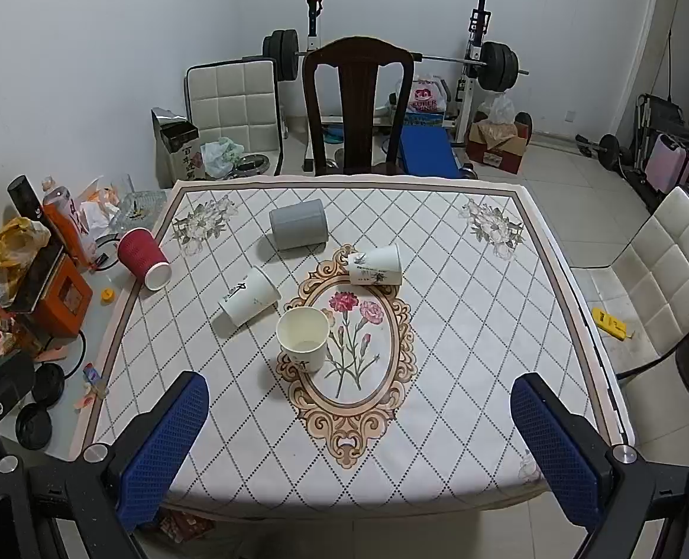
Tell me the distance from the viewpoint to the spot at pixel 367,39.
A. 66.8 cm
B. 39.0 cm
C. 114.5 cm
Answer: C
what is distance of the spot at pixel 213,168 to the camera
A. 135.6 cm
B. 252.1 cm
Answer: A
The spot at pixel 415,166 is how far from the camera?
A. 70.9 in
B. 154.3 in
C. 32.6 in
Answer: A
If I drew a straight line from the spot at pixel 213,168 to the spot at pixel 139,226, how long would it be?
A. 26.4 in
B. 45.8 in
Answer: A
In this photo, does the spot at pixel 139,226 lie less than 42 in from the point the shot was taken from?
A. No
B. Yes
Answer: B
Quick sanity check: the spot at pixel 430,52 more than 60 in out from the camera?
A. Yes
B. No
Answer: A
